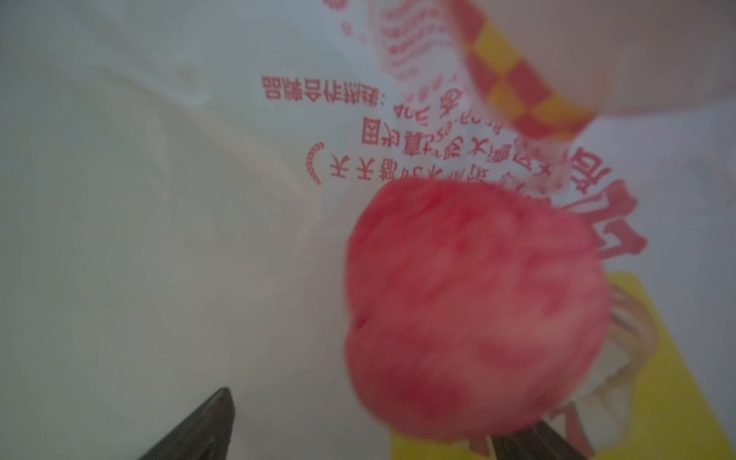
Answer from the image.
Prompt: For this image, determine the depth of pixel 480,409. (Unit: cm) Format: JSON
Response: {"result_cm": 8.3}

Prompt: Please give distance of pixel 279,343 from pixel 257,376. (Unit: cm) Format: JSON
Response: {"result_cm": 1.6}

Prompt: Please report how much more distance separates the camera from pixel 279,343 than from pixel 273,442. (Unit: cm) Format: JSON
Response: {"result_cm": 2.0}

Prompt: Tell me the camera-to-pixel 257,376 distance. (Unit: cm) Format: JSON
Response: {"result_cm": 12.0}

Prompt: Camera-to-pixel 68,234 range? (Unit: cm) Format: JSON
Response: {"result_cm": 14.1}

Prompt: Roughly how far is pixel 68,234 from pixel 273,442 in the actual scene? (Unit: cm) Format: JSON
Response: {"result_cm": 15.3}

